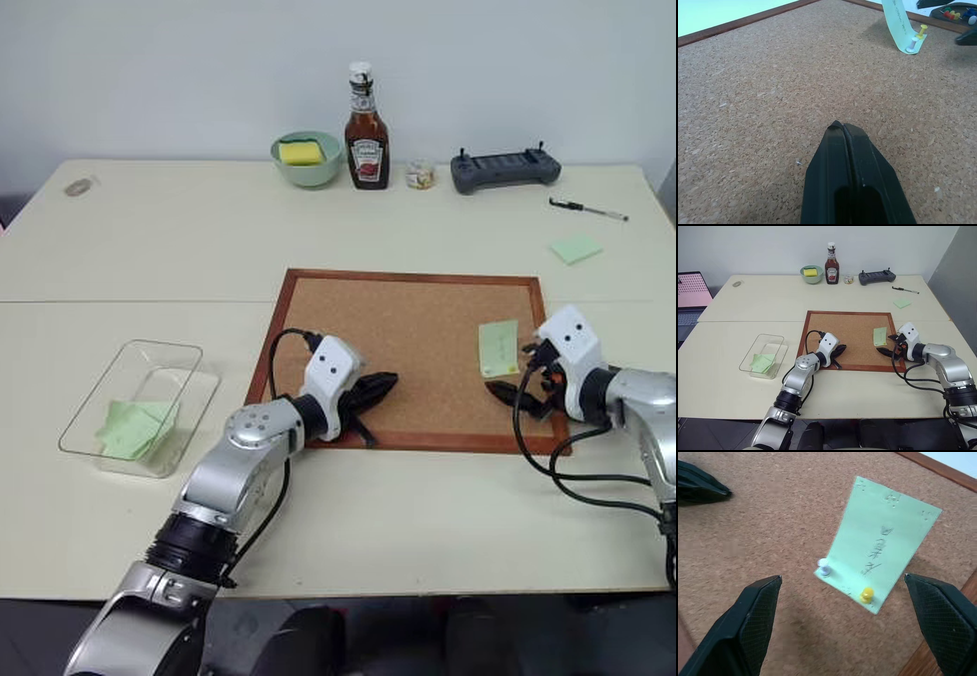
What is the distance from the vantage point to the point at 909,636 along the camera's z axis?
112 millimetres

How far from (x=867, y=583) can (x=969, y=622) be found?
71 millimetres

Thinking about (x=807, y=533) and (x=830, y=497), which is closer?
(x=807, y=533)

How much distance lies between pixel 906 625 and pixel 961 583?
0.055 metres

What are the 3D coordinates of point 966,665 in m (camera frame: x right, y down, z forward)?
(0.046, 0.033, 0.060)

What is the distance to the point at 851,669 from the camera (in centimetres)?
10.2

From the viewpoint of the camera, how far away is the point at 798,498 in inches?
6.80

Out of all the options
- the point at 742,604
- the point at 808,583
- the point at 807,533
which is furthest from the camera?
the point at 807,533

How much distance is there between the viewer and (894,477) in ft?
0.626

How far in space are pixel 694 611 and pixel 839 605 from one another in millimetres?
94

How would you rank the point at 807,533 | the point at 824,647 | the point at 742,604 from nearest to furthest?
1. the point at 742,604
2. the point at 824,647
3. the point at 807,533

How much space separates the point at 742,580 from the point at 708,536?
5.4cm

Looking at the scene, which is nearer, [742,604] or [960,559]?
[742,604]

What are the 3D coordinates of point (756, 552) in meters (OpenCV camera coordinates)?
(-0.053, -0.010, 0.142)

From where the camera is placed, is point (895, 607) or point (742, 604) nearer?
point (742, 604)

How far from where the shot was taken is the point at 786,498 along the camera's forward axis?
0.567 ft

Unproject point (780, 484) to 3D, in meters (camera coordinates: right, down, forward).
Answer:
(-0.045, -0.081, 0.183)

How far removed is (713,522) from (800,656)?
13.2cm

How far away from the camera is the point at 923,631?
0.280ft

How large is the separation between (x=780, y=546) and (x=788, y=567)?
2.0 centimetres

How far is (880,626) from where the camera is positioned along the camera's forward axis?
115 mm

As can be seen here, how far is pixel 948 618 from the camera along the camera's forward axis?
68mm

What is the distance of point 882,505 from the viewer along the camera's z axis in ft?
0.383
